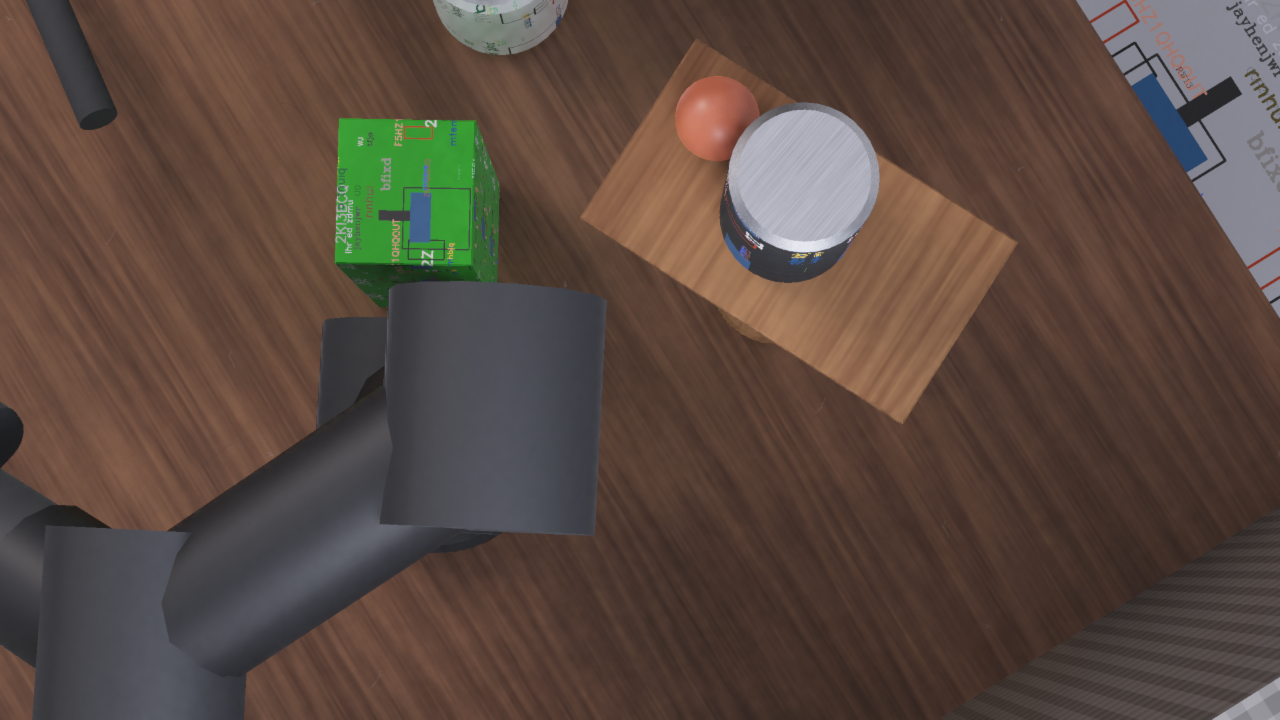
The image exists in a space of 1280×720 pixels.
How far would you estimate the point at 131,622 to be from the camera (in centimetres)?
100.9

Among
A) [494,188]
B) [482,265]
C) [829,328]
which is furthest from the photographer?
[494,188]

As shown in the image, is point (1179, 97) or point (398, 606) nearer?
point (398, 606)

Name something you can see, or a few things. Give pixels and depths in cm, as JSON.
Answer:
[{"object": "ball", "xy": [714, 116], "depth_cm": 111.8}, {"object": "box", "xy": [414, 204], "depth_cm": 116.4}]

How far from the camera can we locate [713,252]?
115.3 cm

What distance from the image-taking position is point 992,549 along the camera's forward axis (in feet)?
4.423

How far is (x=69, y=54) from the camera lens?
4.274 feet

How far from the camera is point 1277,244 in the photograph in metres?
2.069

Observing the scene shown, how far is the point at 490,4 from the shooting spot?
1256mm

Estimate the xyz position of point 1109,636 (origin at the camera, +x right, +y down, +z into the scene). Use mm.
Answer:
(248, 146, 1256)

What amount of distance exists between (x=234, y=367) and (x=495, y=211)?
6.92 inches

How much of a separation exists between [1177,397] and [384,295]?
453 millimetres

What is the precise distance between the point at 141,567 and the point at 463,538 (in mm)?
324

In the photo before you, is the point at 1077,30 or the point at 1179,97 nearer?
the point at 1077,30

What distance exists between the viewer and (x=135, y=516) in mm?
1350

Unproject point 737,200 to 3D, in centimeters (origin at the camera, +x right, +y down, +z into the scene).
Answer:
(4.2, -6.9, 103.4)

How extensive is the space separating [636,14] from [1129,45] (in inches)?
32.82

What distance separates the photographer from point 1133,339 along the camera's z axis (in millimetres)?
1358
